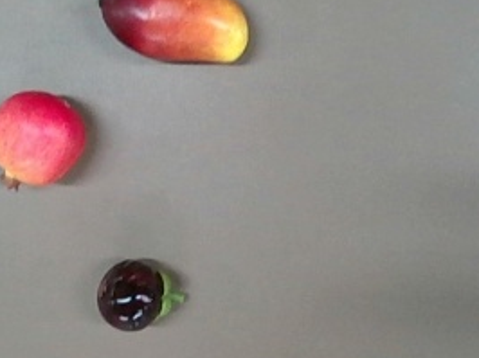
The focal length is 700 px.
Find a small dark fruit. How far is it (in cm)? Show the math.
Location: (137, 294)
Edges: (106, 321), (161, 271)
Span in the image = sqrt((161 - 106)^2 + (321 - 271)^2) = 74 px
Physical span ≈ 6.3 cm
Distance from the camera = focal length * physical span / span in the image = 700 * 6.3 / 74 = 59.6 cm
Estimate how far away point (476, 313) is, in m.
0.615
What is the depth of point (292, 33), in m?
0.592
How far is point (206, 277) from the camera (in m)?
0.636
